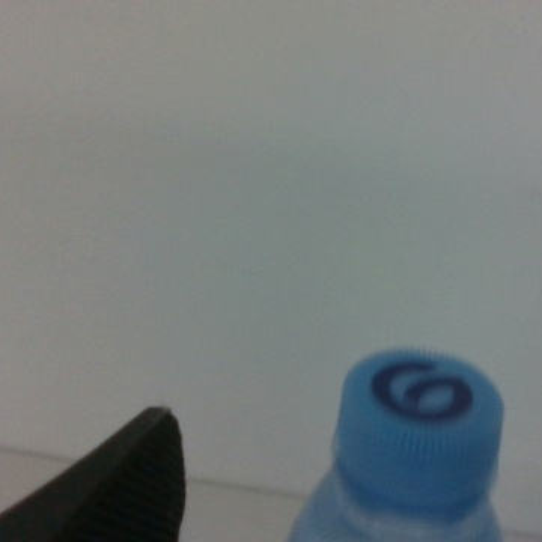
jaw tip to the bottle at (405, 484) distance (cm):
1
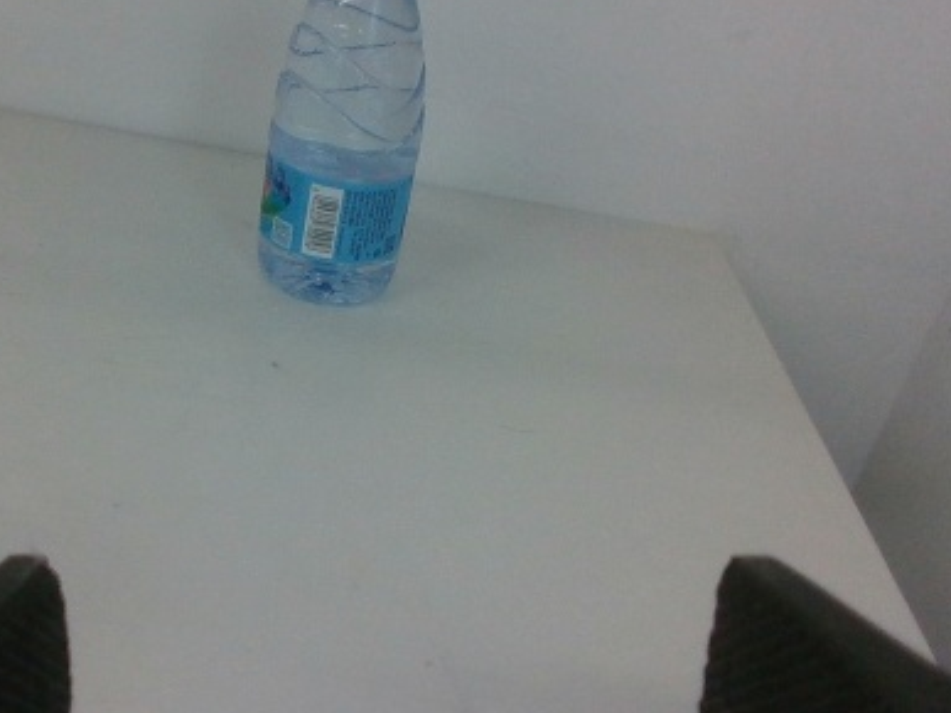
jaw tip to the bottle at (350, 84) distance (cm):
35
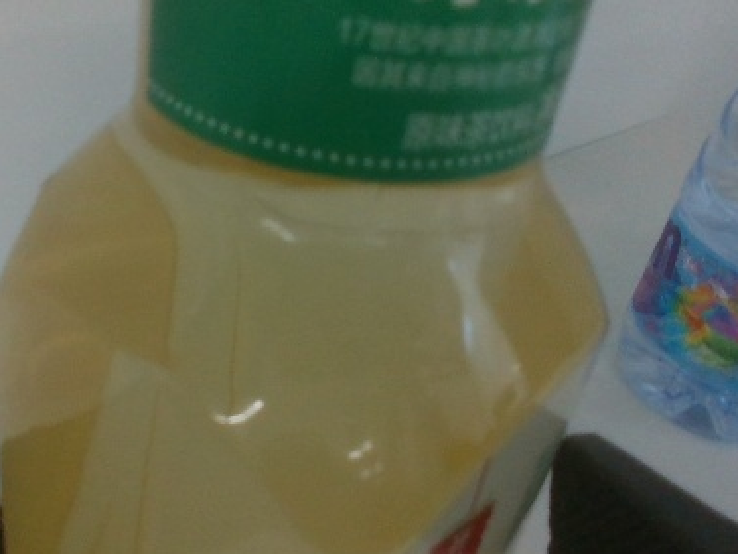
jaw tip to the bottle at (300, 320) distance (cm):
22
